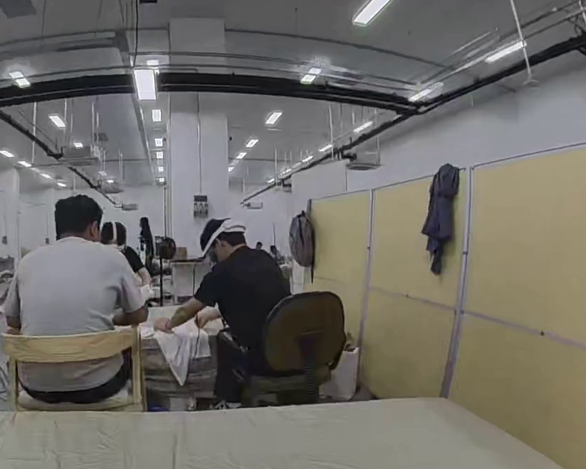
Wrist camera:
<question>Is the spot at 115,293 more than 2.8 meters from where the picture was taken?</question>
<answer>Nope.</answer>
<question>Tell me whether the spot at 20,157 is closer to the camera than the spot at 18,345.</question>
<answer>Nope.</answer>
<question>Which is nearer to us in this shot, the spot at 471,345 or the spot at 189,373?</question>
<answer>The spot at 471,345.</answer>
<question>Camera-to-spot at 520,214 range, in m?</question>
<answer>~1.52 meters.</answer>
<question>The spot at 40,379 is how far from the camera, in m?</question>
<answer>~1.14 meters.</answer>
<question>how far apart the spot at 115,293 and the spot at 189,373
Use m.</question>
<answer>~0.93 meters.</answer>
